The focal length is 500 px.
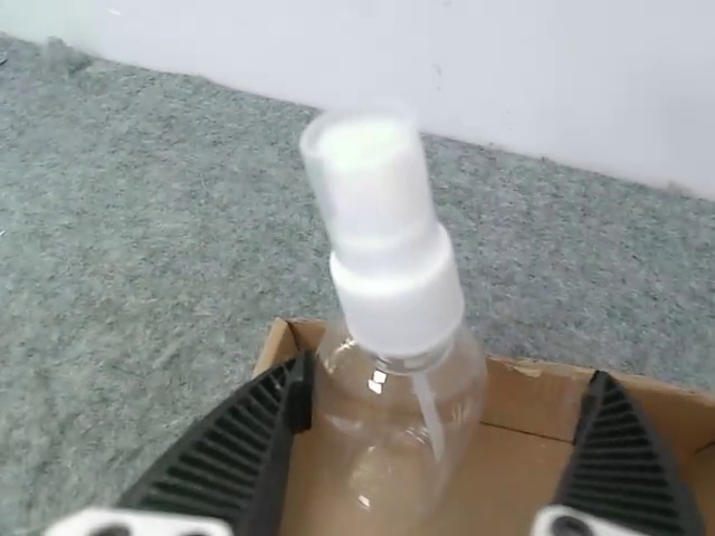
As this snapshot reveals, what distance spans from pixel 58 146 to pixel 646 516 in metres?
0.409

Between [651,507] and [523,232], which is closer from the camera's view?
[651,507]

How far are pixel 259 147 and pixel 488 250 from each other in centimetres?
17.3

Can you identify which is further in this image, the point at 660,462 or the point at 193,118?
the point at 193,118

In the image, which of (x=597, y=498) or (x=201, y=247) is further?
(x=201, y=247)

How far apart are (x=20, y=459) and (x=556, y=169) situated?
0.343 m

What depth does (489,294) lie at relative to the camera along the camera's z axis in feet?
0.939

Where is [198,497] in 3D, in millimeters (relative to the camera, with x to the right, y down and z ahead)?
(-27, 37, 82)

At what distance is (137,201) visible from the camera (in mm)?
332

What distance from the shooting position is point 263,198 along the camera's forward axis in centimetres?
32.9

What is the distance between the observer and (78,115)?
1.256 feet

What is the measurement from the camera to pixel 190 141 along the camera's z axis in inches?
14.24

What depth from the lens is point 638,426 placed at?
0.316 ft

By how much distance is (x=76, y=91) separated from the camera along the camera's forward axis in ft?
1.311

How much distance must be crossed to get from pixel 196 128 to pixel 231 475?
328 millimetres

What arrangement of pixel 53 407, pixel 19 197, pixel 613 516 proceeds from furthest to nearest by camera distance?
1. pixel 19 197
2. pixel 53 407
3. pixel 613 516

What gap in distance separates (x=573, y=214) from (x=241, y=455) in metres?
0.284

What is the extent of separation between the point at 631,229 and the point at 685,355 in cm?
8.5

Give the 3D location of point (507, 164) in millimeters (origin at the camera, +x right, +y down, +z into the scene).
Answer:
(97, -72, 348)

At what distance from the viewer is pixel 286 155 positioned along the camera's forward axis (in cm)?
35.0

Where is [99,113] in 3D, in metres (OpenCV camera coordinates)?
(-0.203, -0.118, 0.384)

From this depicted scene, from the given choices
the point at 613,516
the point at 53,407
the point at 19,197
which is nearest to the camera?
the point at 613,516

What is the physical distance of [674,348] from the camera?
0.262m
